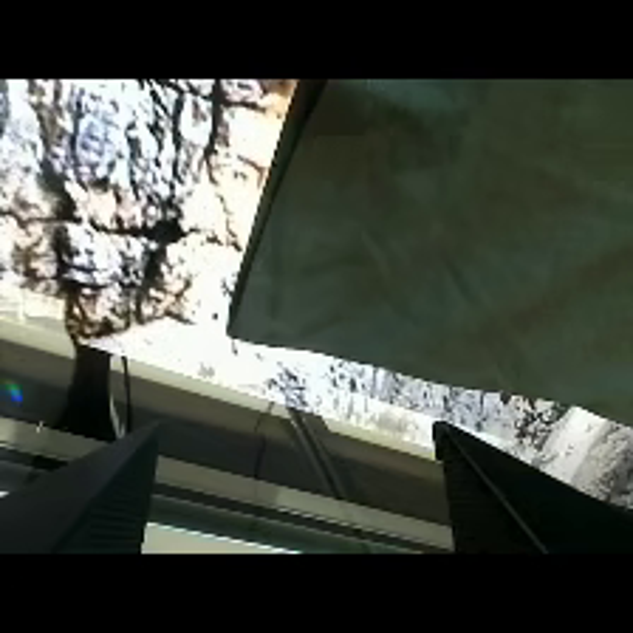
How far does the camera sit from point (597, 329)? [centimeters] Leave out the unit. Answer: 28.4
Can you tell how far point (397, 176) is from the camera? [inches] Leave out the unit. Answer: 9.5
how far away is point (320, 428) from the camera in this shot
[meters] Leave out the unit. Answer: 0.283
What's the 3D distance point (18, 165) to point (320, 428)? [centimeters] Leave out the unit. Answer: 15.2
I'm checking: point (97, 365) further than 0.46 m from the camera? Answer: No.
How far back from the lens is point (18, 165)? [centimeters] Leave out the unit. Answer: 22.6
